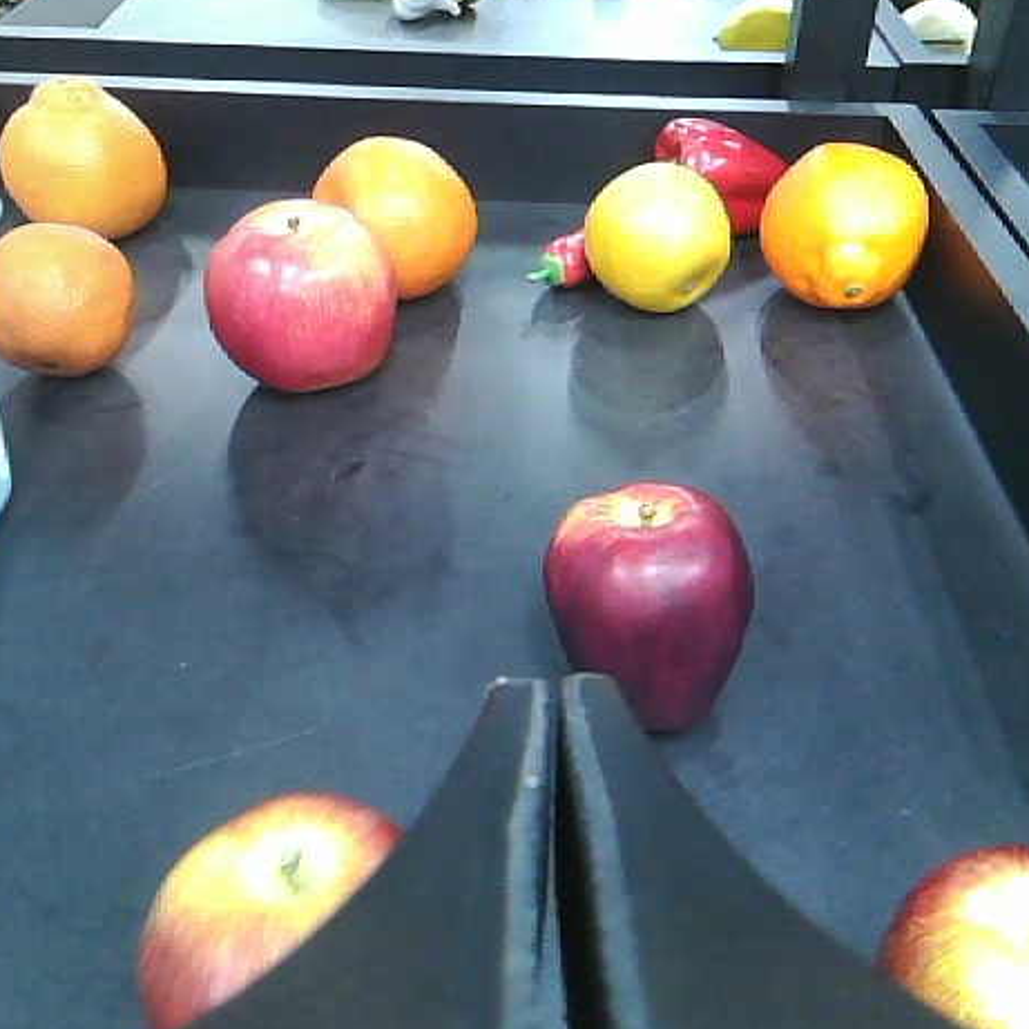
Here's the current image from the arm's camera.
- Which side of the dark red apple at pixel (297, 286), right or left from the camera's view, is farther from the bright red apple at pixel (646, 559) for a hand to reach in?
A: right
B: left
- B
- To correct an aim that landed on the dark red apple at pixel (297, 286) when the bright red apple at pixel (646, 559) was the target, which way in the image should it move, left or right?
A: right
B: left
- A
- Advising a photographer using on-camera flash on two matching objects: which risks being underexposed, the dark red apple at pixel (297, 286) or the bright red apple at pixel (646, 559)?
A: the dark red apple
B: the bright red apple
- A
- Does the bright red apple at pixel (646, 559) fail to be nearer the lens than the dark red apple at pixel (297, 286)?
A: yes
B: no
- B
